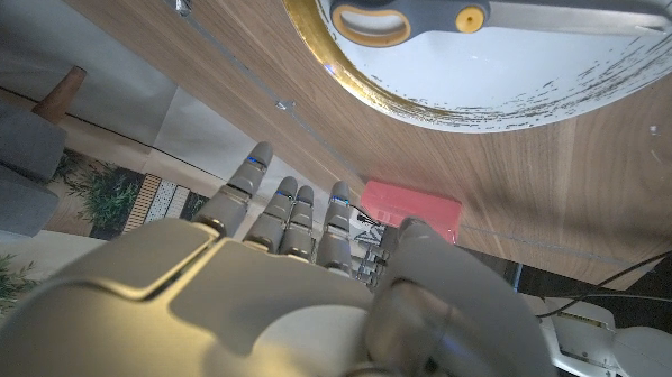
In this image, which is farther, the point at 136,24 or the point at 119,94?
the point at 119,94

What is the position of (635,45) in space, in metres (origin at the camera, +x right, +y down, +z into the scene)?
(0.178, -0.079, 0.150)

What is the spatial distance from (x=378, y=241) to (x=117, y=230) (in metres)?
0.91

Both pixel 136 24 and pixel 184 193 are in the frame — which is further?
pixel 184 193

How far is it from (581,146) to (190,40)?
1.616 ft

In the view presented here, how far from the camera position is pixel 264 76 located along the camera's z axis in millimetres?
374

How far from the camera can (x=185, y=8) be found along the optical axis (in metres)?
0.30

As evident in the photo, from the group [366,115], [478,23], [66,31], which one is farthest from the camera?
[66,31]

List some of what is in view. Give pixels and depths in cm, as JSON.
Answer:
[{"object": "scissors", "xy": [428, 11], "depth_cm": 17.9}, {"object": "gold-edged plate", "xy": [348, 71], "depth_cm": 27.0}, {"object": "pink block", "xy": [411, 209], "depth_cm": 50.8}]

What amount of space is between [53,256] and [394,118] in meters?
0.60

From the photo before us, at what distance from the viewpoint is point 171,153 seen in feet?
1.82

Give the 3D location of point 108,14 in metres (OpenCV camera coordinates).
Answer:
(-0.358, -0.254, 0.410)

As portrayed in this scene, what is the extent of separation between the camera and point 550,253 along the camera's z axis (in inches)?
21.01

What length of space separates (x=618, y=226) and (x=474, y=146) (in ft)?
0.75

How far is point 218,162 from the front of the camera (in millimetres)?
639

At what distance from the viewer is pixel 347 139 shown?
0.44 metres

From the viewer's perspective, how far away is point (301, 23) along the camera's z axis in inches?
9.12

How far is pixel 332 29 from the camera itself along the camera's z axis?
23.8cm
